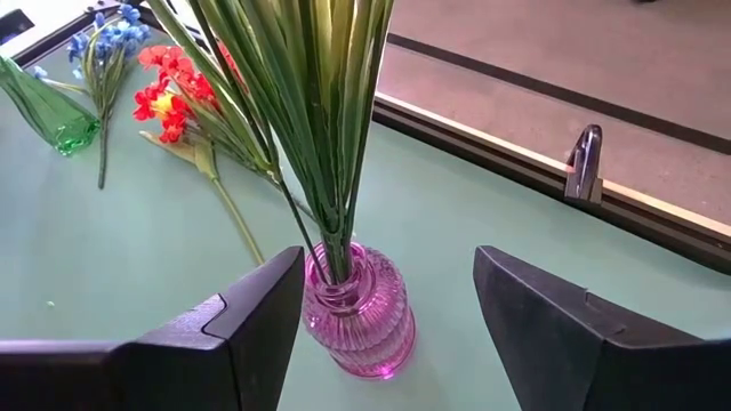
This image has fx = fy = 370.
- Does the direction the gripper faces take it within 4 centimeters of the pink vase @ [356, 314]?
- no
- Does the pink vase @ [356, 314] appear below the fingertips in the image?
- yes
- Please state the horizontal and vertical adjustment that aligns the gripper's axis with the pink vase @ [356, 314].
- left 1.4 centimeters / down 6.1 centimeters
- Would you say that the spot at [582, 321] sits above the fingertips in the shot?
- no
